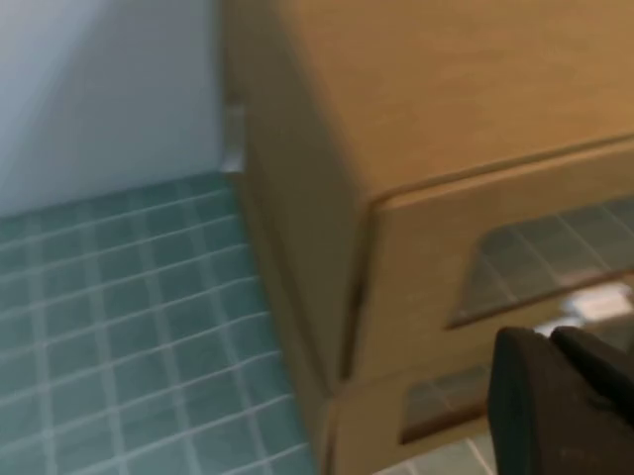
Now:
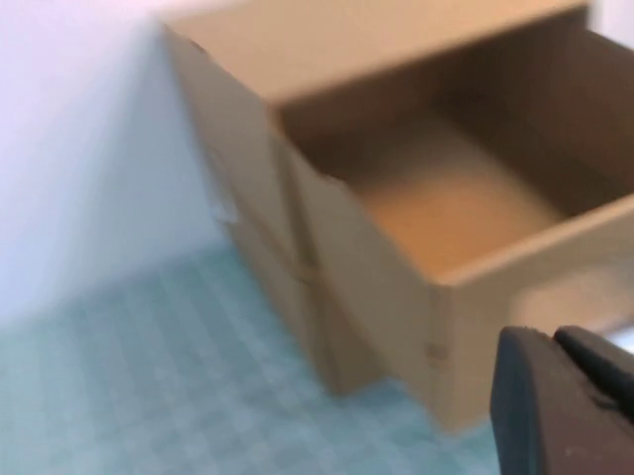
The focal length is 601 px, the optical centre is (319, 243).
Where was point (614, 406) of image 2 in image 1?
on the gripper
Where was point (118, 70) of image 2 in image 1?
out of view
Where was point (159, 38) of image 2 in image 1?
out of view
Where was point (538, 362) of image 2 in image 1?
on the gripper
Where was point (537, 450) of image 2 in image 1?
on the gripper
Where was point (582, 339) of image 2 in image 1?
on the gripper
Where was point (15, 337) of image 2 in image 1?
out of view
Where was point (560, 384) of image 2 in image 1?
on the gripper
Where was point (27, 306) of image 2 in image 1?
out of view
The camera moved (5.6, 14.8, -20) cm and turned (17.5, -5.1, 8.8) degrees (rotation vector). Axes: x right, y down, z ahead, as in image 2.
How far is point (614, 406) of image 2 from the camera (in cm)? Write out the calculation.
In image 1: it moves with the camera, so can't triangulate
Depth by eye ≈ 8.3 cm
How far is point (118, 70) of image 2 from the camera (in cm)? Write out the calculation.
In image 1: out of view, so can't triangulate
Depth by eye ≈ 56.0 cm
